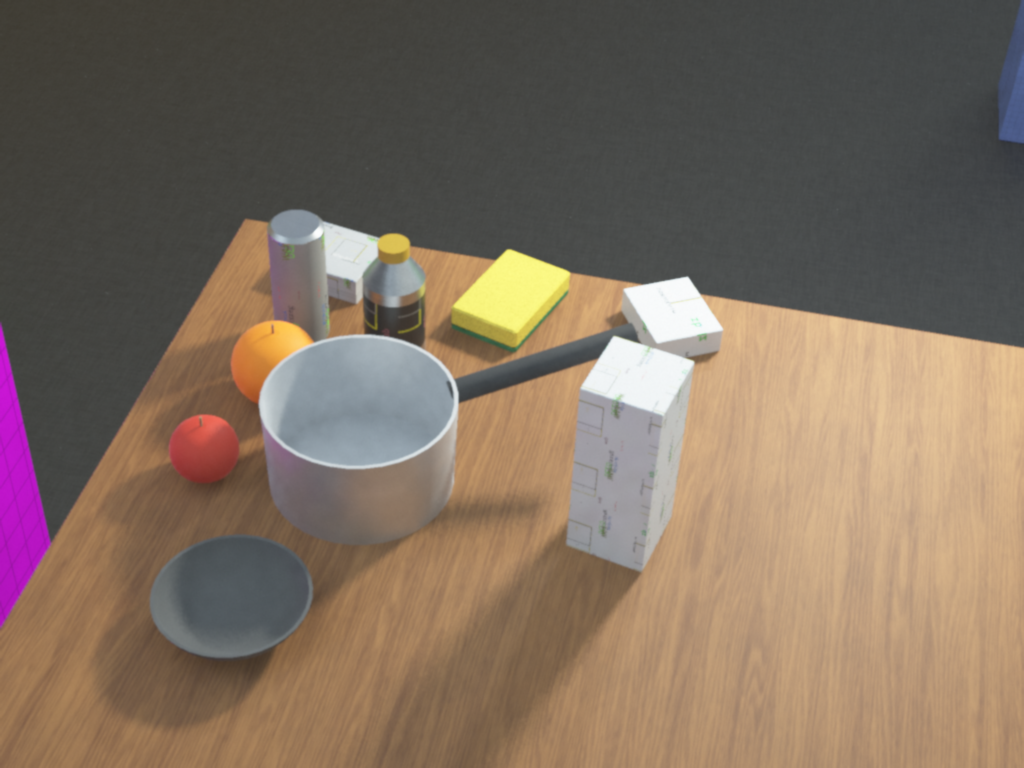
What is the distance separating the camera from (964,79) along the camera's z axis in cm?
329.9

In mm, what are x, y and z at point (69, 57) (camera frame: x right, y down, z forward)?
(-890, -657, 3236)

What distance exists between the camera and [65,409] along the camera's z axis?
2.468 meters

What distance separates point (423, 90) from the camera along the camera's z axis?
3.191 metres

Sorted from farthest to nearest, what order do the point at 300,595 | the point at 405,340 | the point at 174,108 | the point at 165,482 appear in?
the point at 174,108
the point at 405,340
the point at 165,482
the point at 300,595

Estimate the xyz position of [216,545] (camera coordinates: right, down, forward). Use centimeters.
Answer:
(-24.6, 13.4, 133.7)

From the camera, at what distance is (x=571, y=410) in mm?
1520

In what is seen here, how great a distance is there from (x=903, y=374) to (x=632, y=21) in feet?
6.585

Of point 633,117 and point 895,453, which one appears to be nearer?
point 895,453

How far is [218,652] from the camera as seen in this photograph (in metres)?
1.282

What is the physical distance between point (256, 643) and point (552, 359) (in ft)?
1.155

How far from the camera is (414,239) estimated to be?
2.824 metres

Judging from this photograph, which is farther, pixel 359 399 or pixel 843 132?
pixel 843 132

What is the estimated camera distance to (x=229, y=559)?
4.400ft

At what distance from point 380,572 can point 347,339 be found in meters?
0.218

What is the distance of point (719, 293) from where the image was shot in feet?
8.993

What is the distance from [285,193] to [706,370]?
59.37 inches
